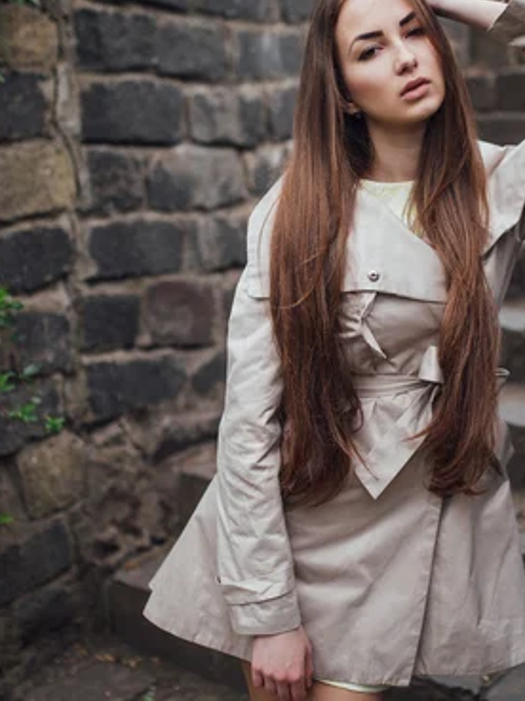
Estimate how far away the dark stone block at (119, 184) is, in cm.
297.1
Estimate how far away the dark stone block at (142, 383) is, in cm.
308.4
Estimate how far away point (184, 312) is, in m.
3.223
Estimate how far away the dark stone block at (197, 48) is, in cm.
314.3
